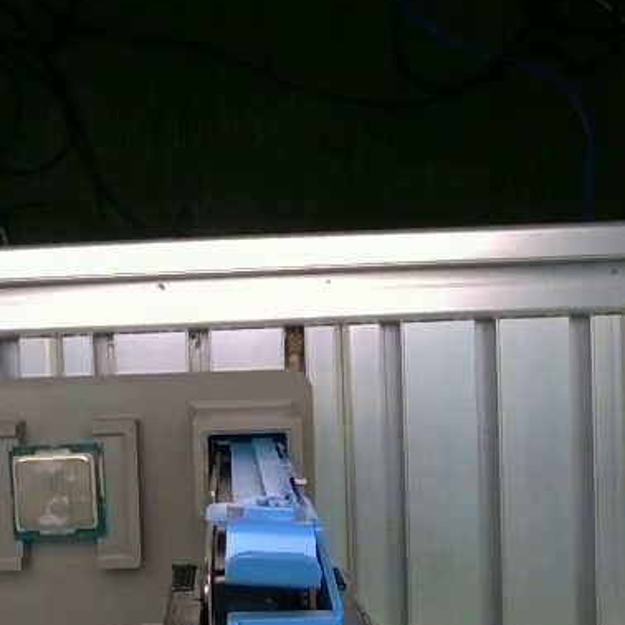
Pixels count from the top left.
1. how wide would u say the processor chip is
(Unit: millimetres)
about 37 millimetres
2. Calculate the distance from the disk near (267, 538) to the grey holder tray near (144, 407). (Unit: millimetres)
about 145 millimetres
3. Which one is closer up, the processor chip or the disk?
the disk
